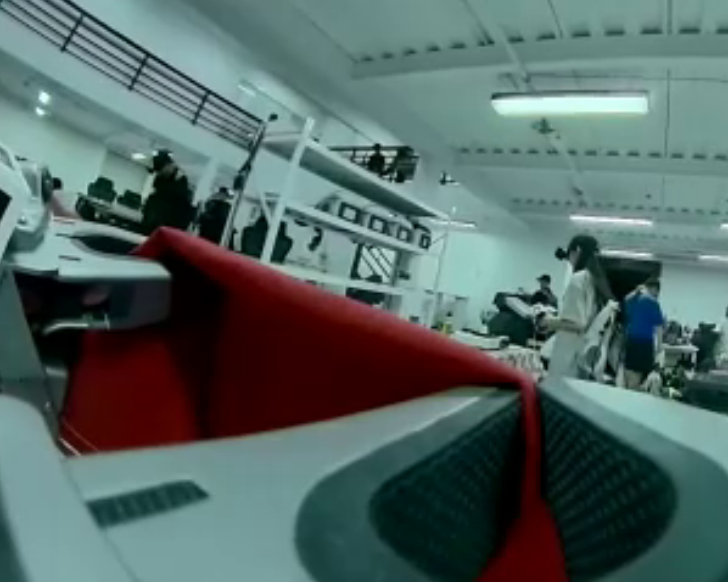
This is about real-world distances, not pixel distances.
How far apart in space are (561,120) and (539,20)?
1.379 meters

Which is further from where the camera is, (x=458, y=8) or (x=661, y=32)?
(x=458, y=8)

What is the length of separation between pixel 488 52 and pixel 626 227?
345.3 centimetres

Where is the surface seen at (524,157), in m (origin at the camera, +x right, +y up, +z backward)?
(1.850, 1.583, -3.929)

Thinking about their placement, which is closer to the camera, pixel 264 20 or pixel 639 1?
pixel 639 1

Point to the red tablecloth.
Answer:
(519, 551)

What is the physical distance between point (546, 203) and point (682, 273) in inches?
92.59

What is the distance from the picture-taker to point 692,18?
114.6 cm

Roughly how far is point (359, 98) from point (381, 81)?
0.500 metres

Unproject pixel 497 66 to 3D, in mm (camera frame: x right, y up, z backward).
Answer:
(855, 1594, -2200)

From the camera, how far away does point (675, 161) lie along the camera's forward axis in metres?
2.753

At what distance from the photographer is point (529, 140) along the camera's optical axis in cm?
356.9

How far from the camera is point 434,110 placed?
360.5cm

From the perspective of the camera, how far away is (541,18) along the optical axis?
1758mm

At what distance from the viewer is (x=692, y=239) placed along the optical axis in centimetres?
365.0

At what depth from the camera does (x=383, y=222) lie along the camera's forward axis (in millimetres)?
3459

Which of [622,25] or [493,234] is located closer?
[622,25]

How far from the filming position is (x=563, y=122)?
2.950 metres
